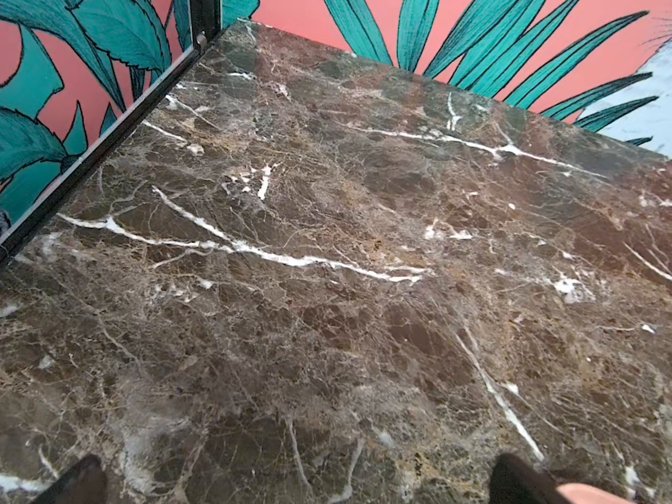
[request] The spot at (498, 310) is how far from the camera? Give it in inches. A rough figure will do. Digits only.
[reply] 13
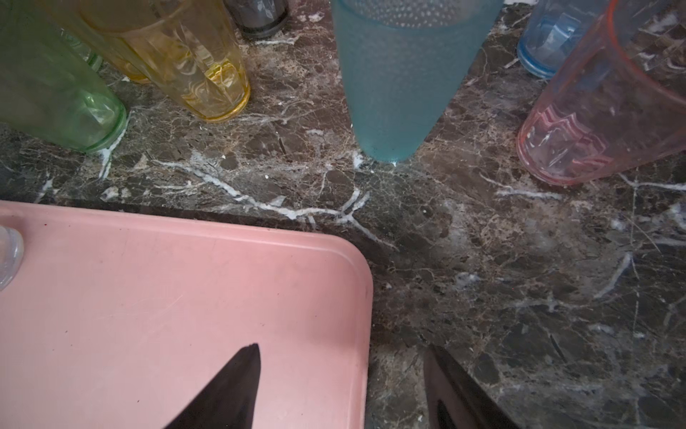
[request] The spot at (409, 124) is how far from the camera? Give it in inches. A rough figure will do. Digits only.
[reply] 6
